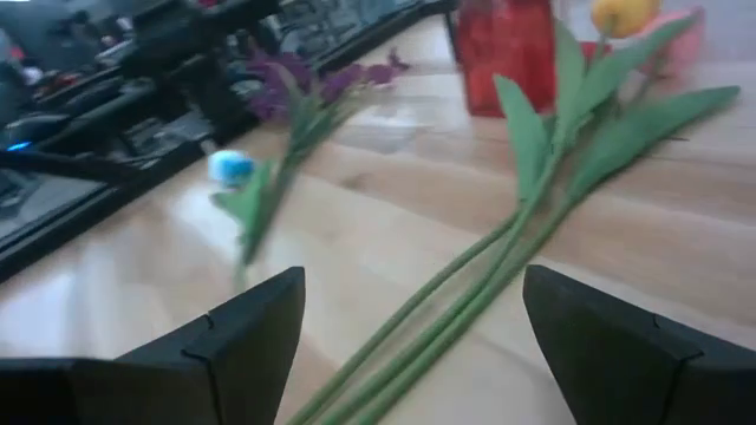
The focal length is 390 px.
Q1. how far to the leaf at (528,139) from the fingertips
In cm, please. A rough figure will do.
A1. 12cm from the fingertips.

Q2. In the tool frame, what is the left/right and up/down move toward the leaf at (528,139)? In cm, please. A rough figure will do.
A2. The gripper should go 7cm right and 2cm up.

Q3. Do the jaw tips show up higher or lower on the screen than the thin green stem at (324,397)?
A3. In the picture, the jaw tips appear higher than the thin green stem at (324,397).

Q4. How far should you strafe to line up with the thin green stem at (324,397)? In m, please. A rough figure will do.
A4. Something like 0.03m left.

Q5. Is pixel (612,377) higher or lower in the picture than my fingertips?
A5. Pixel (612,377) is lower in the picture.

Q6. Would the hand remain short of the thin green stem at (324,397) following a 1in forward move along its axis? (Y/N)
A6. N

